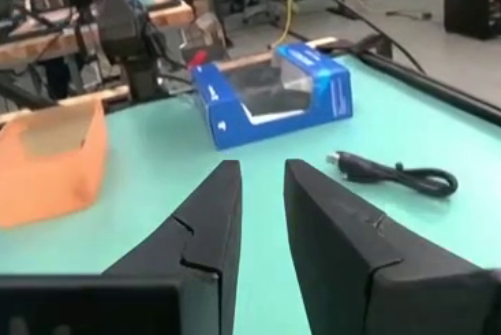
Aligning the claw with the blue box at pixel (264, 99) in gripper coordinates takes 0.9 in right and 3.6 in down.
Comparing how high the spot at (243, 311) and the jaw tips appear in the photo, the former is lower.
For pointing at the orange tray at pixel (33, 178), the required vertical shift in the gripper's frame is down.
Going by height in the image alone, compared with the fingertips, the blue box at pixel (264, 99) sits higher.
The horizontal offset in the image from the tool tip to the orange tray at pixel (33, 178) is 6.9 in left.
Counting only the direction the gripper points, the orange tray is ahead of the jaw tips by 9.0 in.
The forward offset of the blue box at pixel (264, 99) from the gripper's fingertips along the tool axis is 12.5 in.
